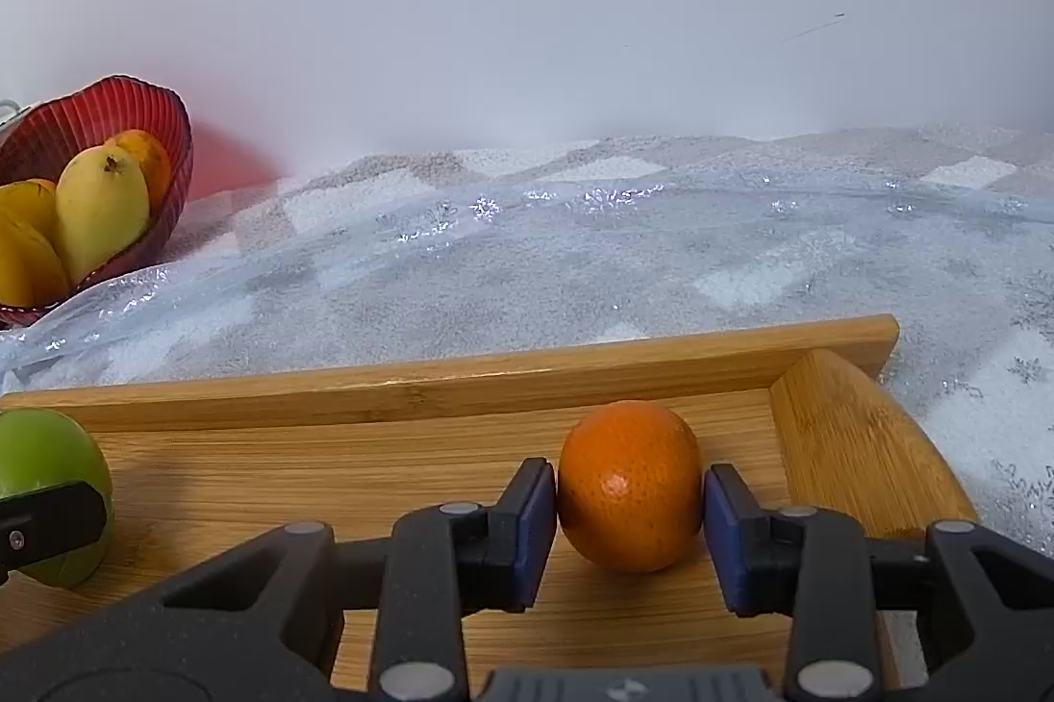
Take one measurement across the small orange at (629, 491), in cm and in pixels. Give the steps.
Physical size ≈ 3.8 cm
Opposite edges: (624, 573), (635, 401)
Size in pixels = √((635 - 624)² + (573 - 401)²) = 172 px
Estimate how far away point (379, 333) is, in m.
0.30
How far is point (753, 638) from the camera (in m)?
0.15
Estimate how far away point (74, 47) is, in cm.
47.2
